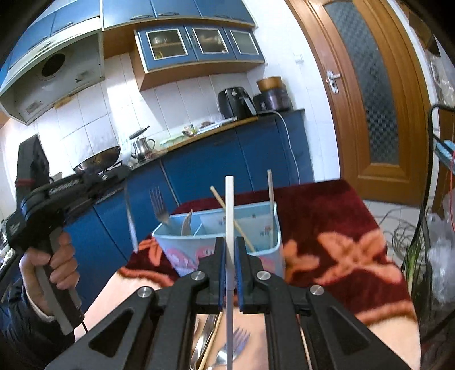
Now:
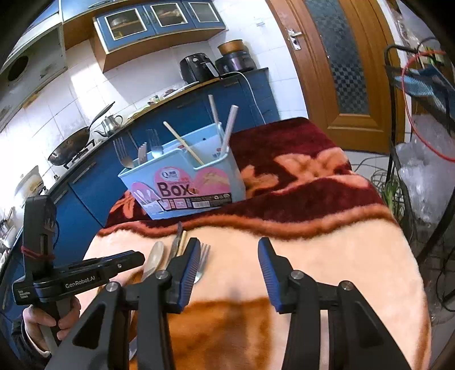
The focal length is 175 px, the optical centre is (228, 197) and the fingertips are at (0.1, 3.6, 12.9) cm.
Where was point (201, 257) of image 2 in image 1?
[238, 342]
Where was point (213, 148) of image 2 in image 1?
[262, 226]
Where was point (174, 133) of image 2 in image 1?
[220, 202]
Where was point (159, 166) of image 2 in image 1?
[203, 244]
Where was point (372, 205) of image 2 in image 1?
[400, 302]
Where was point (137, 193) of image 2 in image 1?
[172, 256]
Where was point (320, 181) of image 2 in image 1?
[360, 273]
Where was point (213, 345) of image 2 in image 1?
out of view
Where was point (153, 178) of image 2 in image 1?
[194, 252]
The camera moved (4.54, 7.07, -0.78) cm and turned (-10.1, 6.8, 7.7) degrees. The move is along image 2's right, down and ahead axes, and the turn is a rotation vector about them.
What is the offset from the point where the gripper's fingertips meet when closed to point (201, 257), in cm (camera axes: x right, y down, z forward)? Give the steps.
Same point in image 1: (238, 342)
Lens distortion: too large to triangulate
Depth by eye ≈ 19.9 cm
Right of the camera ≈ -3.1 cm
Down from the camera ≈ 7.2 cm
Offset = (right, down, depth) − fingertips = (-3.1, 7.2, 19.9) − (0.1, 3.6, 12.9) = (-3.2, 3.6, 7.0) cm
If I closed now, would that point be between the fingertips? no
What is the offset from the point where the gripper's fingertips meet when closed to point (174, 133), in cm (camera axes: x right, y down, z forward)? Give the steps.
Same point in image 1: (220, 202)
Lens distortion: too large to triangulate
Depth by eye ≈ 26.0 cm
Right of the camera ≈ -8.7 cm
Down from the camera ≈ -10.4 cm
Offset = (right, down, depth) − fingertips = (-8.7, -10.4, 26.0) − (0.1, 3.6, 12.9) = (-8.8, -14.0, 13.1) cm
If I closed now, would that point be between the fingertips? no
